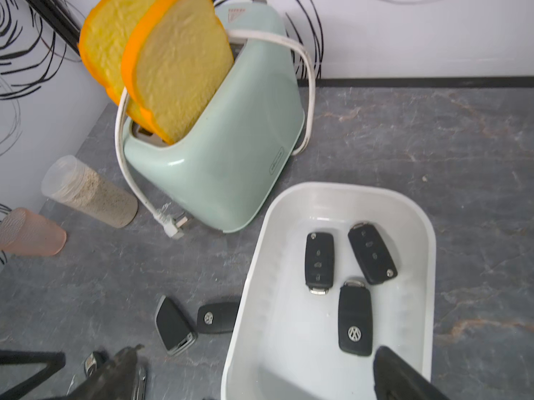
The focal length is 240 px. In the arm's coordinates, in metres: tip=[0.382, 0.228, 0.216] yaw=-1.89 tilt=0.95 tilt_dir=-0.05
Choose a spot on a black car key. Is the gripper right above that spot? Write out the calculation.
Black car key: at (372, 253)
Where the gripper would land: (320, 343)
Gap right in the image ≈ 0.068 m
Gap up in the image ≈ 0.086 m
Image right, in the arm's axes = (cos(yaw), sin(yaw)) = (cos(-1.89), sin(-1.89)) = (-0.314, -0.949)
Image up, in the arm's axes = (-sin(yaw), cos(yaw)) = (0.949, -0.314)
Move = gap right × image right + gap up × image up = 0.068 × (-0.314, -0.949) + 0.086 × (0.949, -0.314) = (0.060, -0.092) m
Target = tip + move = (0.382, 0.228) + (0.060, -0.092) = (0.442, 0.136) m
Distance to move = √(0.060² + (-0.092)²) = 0.110 m
Lined up (within 0.02 m)? 0.110 ≥ 0.02, so no
